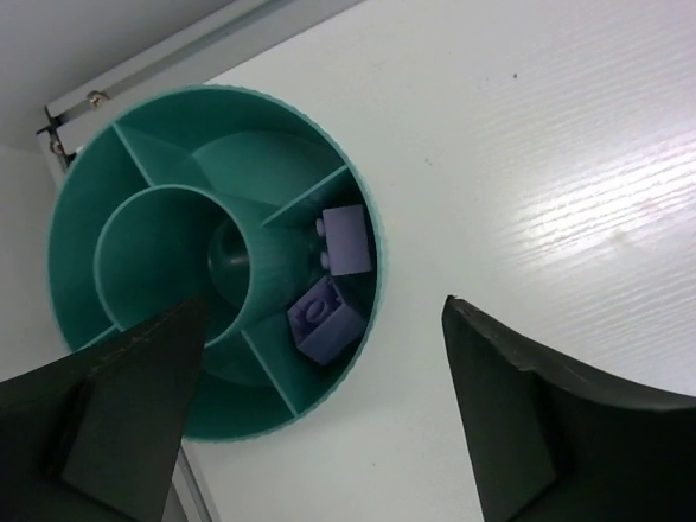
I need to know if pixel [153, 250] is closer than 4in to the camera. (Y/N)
N.
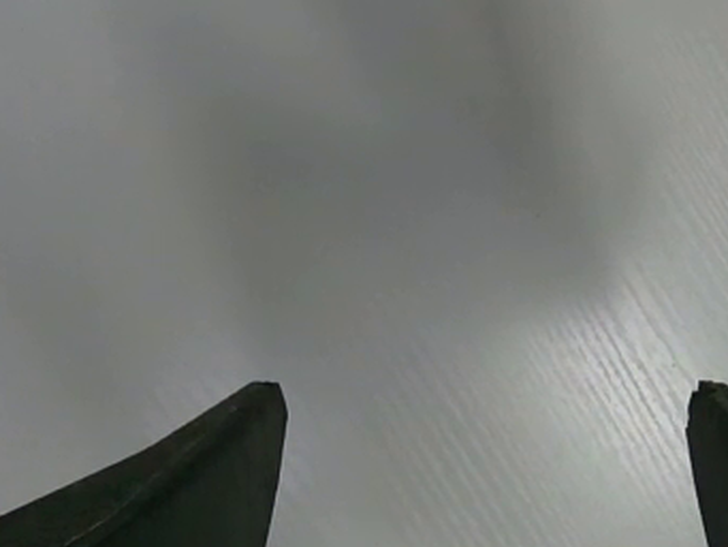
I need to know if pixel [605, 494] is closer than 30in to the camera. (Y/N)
Y.
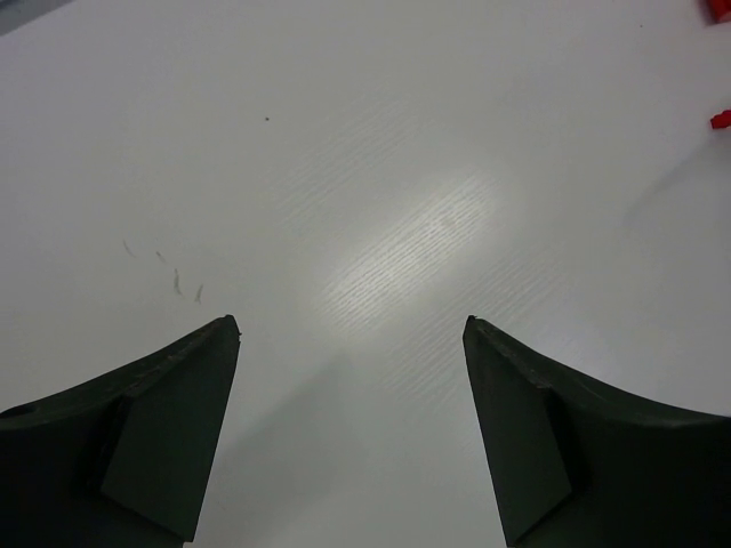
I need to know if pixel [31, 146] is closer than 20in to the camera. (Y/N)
Y.
